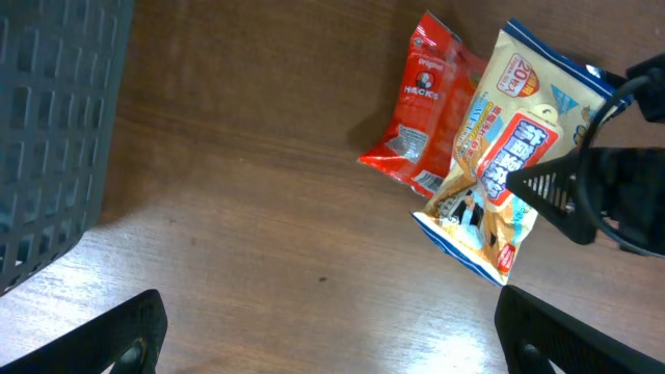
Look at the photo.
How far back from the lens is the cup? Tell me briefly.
I can't see the cup here.

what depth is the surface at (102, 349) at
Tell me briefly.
Around 0.069 m.

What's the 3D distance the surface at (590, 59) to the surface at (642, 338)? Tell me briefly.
Approximately 0.349 m.

